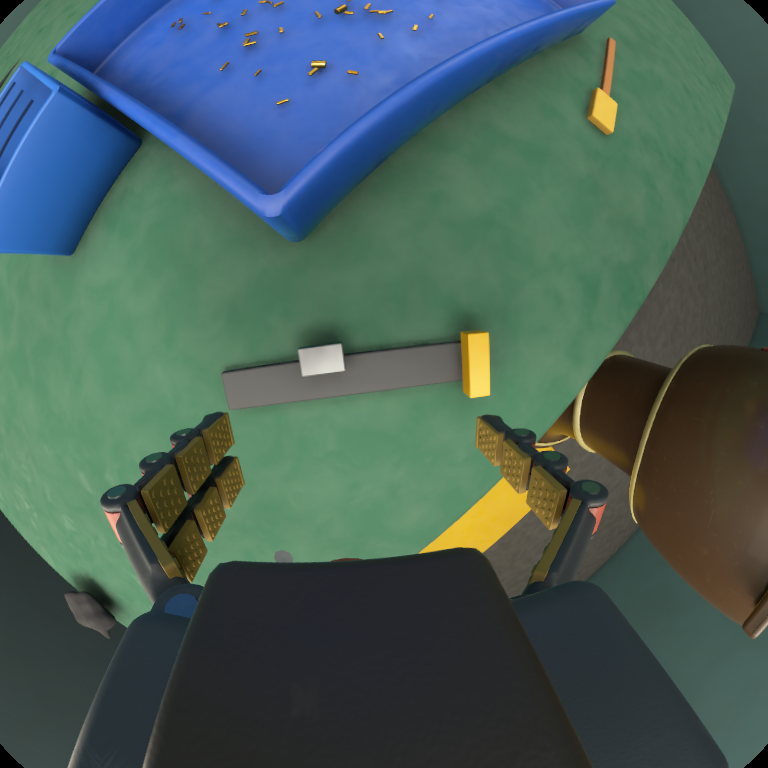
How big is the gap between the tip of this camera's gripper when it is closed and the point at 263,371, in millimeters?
122

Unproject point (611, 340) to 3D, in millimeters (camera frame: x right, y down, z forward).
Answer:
(248, -47, 282)

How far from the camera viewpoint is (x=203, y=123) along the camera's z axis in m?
0.18

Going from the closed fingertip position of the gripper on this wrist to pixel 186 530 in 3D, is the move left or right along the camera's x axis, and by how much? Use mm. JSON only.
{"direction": "left", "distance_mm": 61}

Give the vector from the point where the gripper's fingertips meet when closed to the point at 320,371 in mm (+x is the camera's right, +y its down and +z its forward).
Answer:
(-33, -40, 70)

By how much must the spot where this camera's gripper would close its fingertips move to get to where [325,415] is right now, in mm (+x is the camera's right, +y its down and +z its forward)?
(-35, -4, 104)

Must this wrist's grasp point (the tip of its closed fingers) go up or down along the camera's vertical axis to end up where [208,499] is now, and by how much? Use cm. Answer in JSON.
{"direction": "down", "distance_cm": 2.0}

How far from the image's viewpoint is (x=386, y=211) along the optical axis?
0.23 m

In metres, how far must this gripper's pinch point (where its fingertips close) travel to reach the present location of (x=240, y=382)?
0.14

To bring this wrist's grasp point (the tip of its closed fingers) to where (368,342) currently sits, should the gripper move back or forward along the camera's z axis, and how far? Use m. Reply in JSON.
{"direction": "forward", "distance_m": 0.091}

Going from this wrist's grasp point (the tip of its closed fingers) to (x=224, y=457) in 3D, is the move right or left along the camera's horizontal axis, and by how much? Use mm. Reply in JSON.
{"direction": "left", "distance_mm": 72}

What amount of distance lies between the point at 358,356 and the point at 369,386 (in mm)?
26

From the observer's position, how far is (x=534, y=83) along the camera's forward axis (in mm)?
199

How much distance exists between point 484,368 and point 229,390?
21.1 centimetres

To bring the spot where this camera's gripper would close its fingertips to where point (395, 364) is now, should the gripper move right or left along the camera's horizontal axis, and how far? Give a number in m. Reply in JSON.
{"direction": "right", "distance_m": 0.024}

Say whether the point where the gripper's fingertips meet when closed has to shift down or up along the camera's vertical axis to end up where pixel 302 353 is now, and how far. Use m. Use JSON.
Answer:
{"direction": "up", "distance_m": 0.054}

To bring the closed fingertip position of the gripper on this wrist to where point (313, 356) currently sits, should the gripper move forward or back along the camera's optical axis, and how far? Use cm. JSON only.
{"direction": "forward", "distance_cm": 6.7}

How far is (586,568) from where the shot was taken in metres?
1.48

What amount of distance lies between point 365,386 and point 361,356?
0.03 m

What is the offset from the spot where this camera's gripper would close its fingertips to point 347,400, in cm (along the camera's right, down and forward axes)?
(-1.6, -1.7, 10.2)
